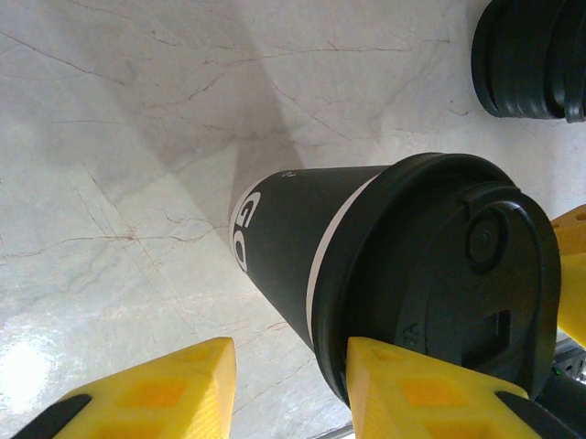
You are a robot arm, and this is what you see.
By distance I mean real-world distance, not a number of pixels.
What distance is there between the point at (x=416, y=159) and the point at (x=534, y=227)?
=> 38 mm.
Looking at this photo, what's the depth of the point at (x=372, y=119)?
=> 223 mm.
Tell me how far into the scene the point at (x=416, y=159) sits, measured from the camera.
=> 98 mm.
